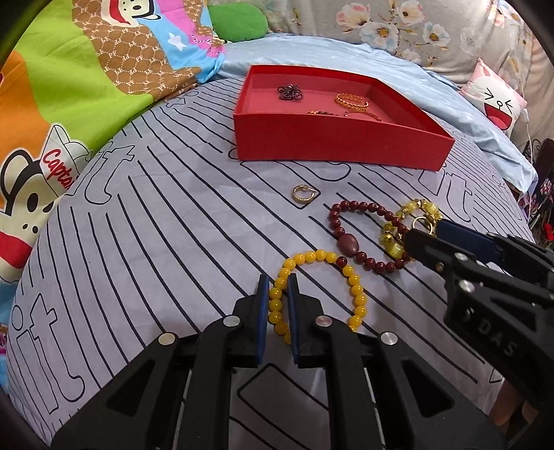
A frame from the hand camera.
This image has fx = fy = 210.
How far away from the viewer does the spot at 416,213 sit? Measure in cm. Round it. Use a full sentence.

The spot at 416,213 appears at a camera distance of 17 centimetres.

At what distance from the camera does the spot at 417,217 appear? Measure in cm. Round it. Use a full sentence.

The distance between the lens and the spot at 417,217 is 16 centimetres.

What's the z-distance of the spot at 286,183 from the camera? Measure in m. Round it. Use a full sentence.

The distance between the lens and the spot at 286,183 is 0.18 metres.

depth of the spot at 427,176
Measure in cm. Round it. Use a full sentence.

In this image, the depth of the spot at 427,176 is roughly 20 centimetres.

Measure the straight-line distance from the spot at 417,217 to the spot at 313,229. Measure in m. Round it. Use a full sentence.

The 3D distance between the spot at 417,217 and the spot at 313,229 comes to 0.10 metres.

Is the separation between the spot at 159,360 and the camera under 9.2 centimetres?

Yes

